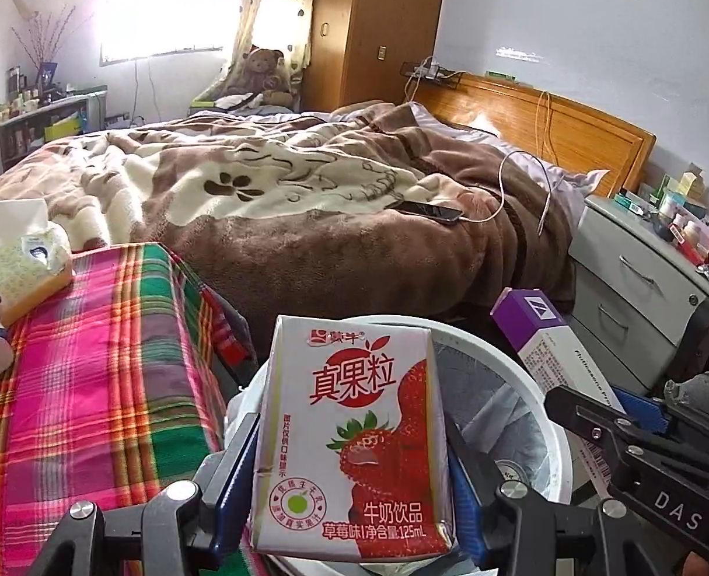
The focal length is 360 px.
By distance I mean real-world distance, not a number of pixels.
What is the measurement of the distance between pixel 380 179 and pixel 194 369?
697 millimetres

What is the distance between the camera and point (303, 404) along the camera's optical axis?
0.09 meters

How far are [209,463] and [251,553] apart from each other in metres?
0.11

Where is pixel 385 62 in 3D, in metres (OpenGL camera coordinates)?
(0.177, 1.299, -1.757)

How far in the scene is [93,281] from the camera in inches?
12.17

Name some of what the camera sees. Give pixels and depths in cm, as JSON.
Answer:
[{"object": "strawberry milk carton", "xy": [351, 443], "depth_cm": 8.8}]

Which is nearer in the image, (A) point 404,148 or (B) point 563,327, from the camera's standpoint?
(B) point 563,327

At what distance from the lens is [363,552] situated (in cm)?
6.9

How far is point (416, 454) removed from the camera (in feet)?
0.29

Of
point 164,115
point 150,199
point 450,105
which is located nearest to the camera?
point 150,199

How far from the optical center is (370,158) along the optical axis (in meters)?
1.01

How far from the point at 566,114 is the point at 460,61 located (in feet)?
2.77

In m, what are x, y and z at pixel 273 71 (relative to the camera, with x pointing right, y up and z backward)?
(-0.545, 1.513, -2.115)

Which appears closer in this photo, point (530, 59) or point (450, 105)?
point (530, 59)

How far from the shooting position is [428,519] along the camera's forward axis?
76 mm

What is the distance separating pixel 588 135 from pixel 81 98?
2.52 metres

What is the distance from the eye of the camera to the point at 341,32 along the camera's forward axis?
1.67 metres

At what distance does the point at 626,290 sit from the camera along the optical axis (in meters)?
0.65
